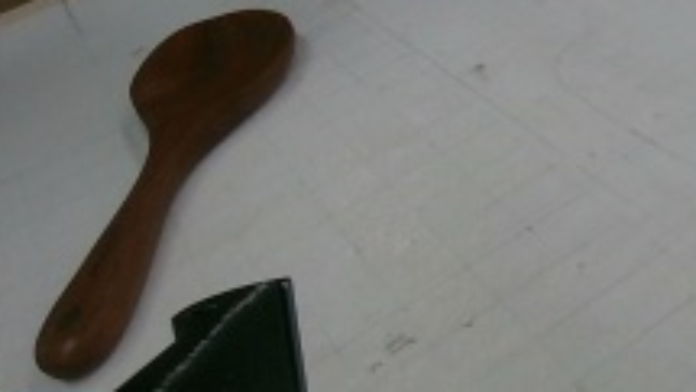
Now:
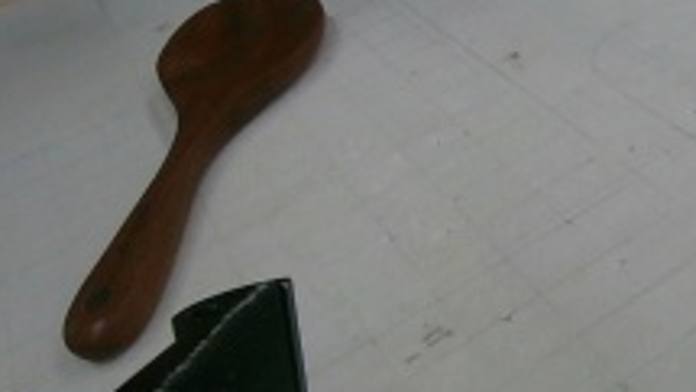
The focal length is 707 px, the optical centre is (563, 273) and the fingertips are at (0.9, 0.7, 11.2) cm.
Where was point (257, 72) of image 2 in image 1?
[228, 93]
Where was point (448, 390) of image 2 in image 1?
out of view
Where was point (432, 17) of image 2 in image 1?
[400, 33]
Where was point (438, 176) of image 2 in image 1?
[404, 188]
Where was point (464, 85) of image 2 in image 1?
[431, 98]
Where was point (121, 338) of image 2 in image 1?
[91, 357]
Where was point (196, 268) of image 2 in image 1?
[167, 286]
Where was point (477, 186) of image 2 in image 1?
[441, 196]
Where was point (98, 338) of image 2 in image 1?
[69, 357]
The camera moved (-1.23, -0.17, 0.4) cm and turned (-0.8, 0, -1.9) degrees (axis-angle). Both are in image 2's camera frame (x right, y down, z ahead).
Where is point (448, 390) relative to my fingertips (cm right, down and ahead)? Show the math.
Same point in image 1: out of view, so can't triangulate
Estimated depth ≈ 18.9 cm
Right of the camera = (x - centre x) · depth / focal length = (448 - 563) · 18.9 / 707 = -3.1 cm
Down from the camera = (y - centre y) · depth / focal length = (390 - 273) · 18.9 / 707 = 3.1 cm
Offset = (right, down, depth) - fingertips = (-3.1, 3.1, 18.9) - (0.9, 0.7, 11.2) = (-4.0, 2.4, 7.7) cm
If I closed now, would that point be between the fingertips? no
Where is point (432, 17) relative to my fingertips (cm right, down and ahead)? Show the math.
Same point in image 1: (400, 33)
Lens distortion: small
With the camera's turn undone = (400, 33) rotated by (0.8, 0, 1.9) degrees = (407, 17)
Parallax in x = 407 - 432 = -25 px
Pixels from centre = 407 - 563 = -156 px
Depth = (focal length · move right - pixels from centre · move ahead) / parallax = (707 · (-1.23) - (-156) · 0.4) / (-25) = (-869.61 - (-62.4)) / (-25) = -807.21 / (-25) = 32.3 cm
Right of the camera = (x - centre x) · depth / focal length = (432 - 563) · 32.3 / 707 = -6.0 cm
Down from the camera = (y - centre y) · depth / focal length = (17 - 273) · 32.3 / 707 = -11.7 cm
Offset = (right, down, depth) - fingertips = (-6.0, -11.7, 32.3) - (0.9, 0.7, 11.2) = (-6.9, -12.4, 21.1) cm
If I closed now, would that point be between the fingertips? no
